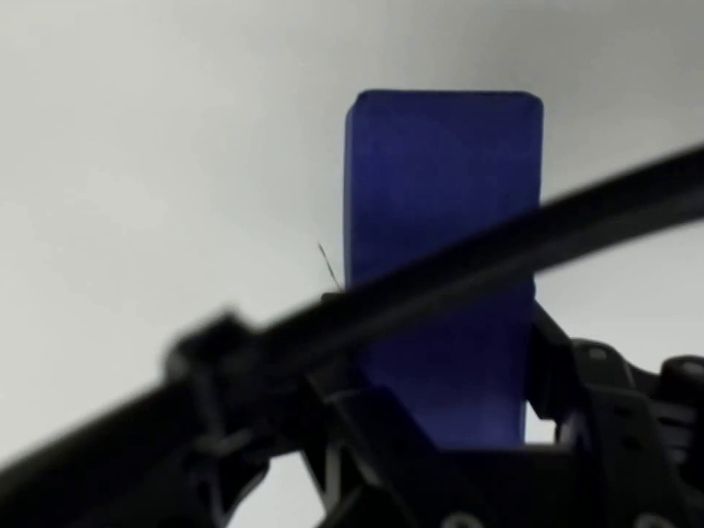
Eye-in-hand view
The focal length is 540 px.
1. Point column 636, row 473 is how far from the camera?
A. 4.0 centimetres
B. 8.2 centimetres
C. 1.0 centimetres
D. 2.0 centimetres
B. 8.2 centimetres
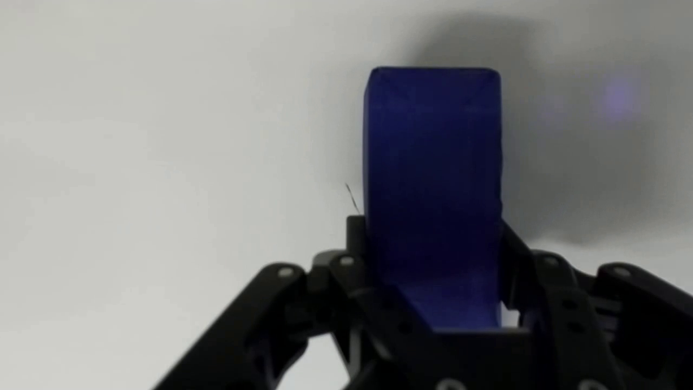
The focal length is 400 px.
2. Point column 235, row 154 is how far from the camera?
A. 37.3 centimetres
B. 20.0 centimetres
B. 20.0 centimetres
